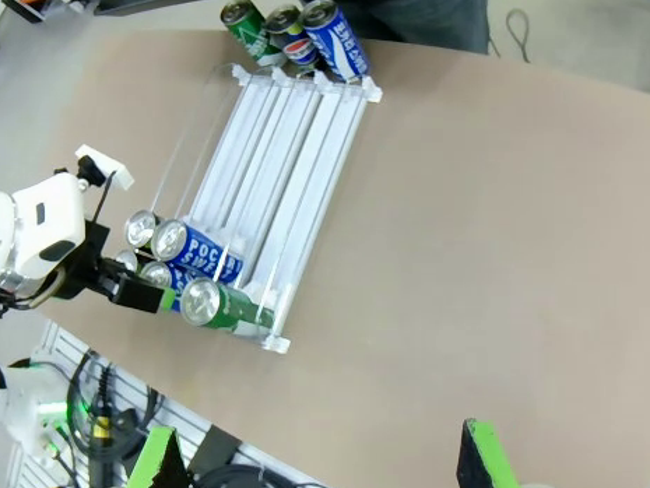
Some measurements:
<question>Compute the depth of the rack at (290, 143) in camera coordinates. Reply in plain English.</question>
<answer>Around 71.3 cm.</answer>
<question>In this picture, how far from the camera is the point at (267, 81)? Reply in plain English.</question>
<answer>Close to 76.1 cm.</answer>
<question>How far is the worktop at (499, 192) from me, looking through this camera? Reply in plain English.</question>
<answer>I'd say 58.7 cm.</answer>
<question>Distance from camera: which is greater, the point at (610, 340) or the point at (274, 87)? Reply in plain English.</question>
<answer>The point at (274, 87), it's more distant.</answer>
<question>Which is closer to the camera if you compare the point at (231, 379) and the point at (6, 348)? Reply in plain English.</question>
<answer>I'd say the point at (231, 379).</answer>
